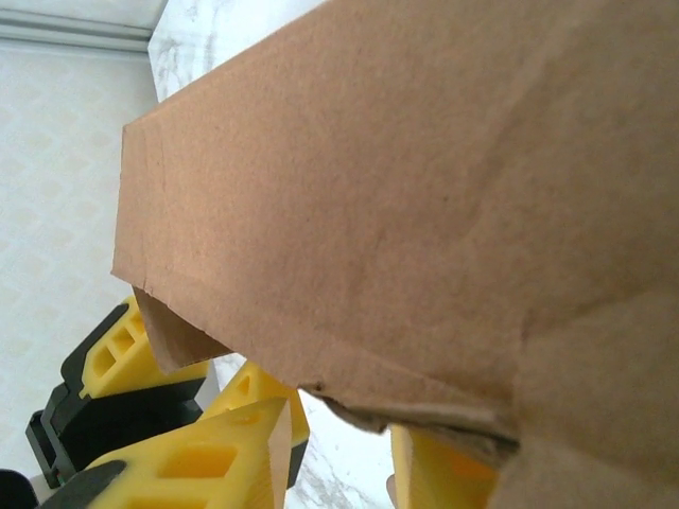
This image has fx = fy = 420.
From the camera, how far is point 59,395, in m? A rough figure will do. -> 0.17 metres
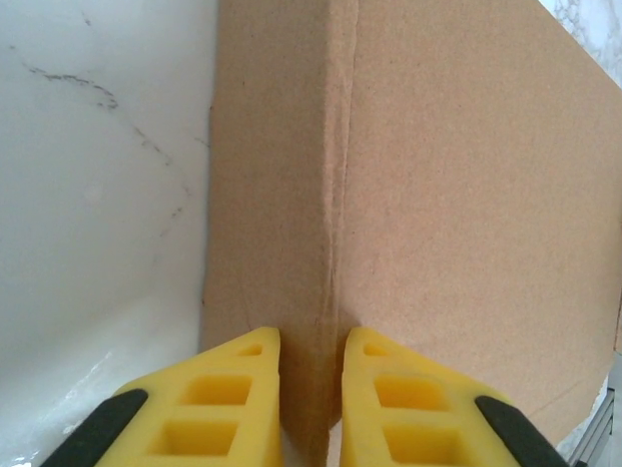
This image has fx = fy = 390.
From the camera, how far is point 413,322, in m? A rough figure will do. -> 0.13 metres
